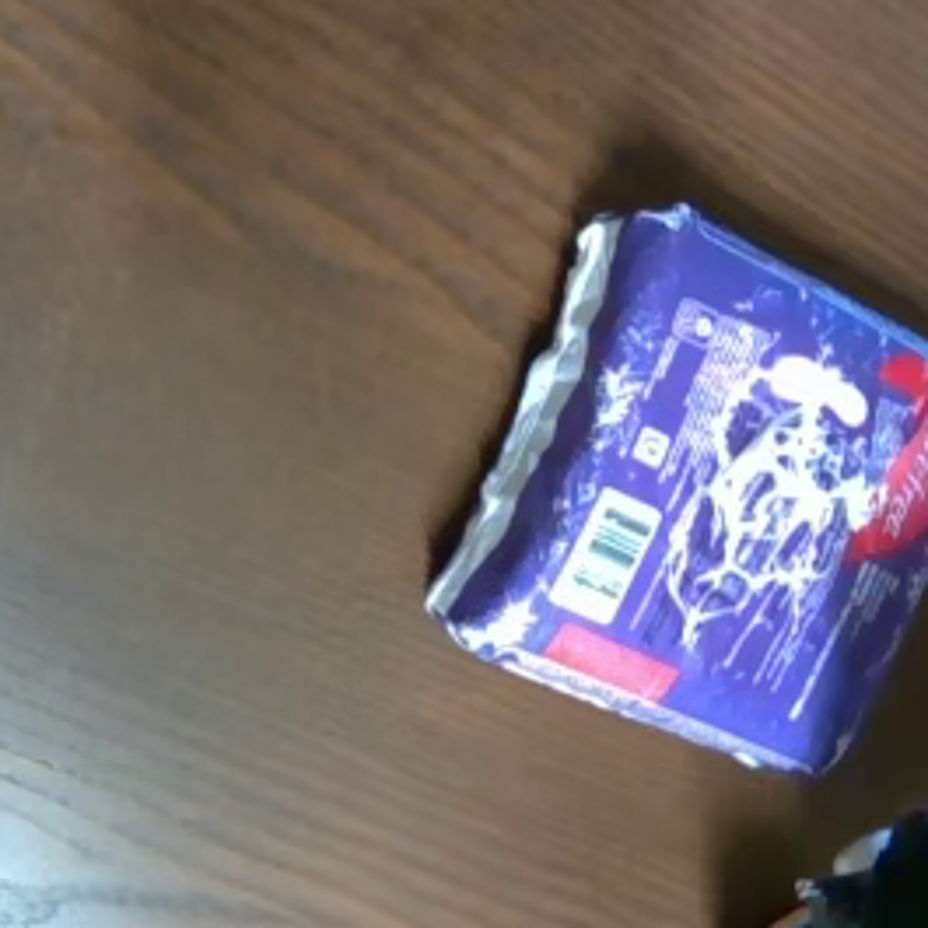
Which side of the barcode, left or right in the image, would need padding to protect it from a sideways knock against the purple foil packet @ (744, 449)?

right

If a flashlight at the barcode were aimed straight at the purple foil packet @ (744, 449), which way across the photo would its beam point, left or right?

right

